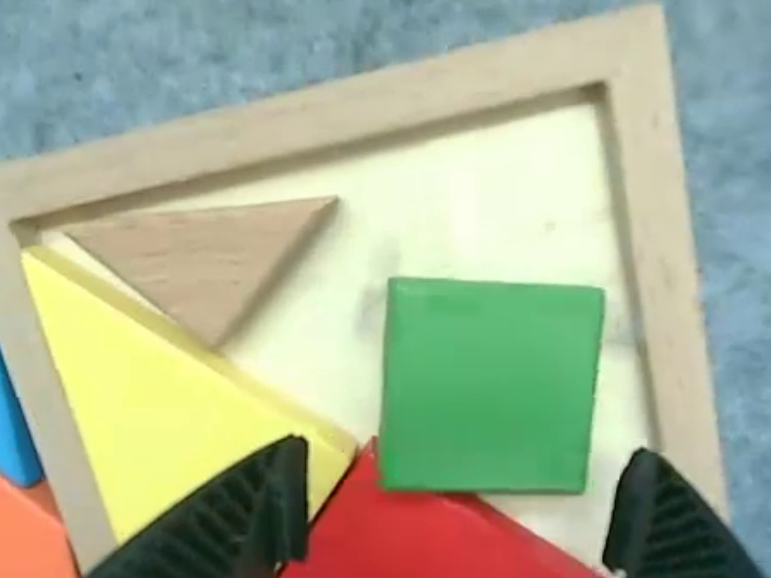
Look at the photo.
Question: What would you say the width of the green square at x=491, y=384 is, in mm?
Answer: 35 mm

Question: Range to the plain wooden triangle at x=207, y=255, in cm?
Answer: 13.2 cm

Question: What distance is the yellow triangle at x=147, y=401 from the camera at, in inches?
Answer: 5.5 in

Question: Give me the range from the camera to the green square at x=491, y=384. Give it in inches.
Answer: 5.0 in

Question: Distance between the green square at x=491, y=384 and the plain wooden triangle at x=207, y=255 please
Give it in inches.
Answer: 2.1 in

